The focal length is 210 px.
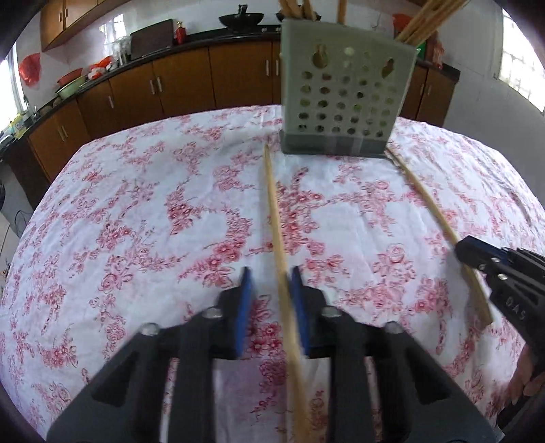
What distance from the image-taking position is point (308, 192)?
17.7cm

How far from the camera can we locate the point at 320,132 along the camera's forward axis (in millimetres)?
198

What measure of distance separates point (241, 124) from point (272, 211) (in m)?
0.167

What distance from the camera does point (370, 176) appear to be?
193 millimetres

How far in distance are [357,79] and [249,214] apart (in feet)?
0.517

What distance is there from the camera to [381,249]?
0.139 m

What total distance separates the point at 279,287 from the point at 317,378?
6.1 cm

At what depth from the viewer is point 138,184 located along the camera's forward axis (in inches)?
7.48

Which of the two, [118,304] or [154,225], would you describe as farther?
[154,225]

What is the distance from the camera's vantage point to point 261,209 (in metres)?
0.165

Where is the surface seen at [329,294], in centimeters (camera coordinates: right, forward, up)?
(3.6, 12.1, -4.4)

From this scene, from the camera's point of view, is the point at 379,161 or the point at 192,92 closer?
the point at 379,161

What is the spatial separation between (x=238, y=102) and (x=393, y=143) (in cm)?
120.5

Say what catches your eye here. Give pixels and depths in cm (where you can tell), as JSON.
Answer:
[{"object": "perforated holder", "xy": [346, 95], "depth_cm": 16.2}, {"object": "black wok", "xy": [240, 17]}, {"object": "dark worktop", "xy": [191, 42]}]

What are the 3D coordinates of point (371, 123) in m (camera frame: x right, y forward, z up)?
(0.106, 0.186, 0.104)

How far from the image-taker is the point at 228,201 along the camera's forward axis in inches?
6.72

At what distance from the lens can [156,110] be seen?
3.687 ft

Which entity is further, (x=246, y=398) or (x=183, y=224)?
(x=183, y=224)
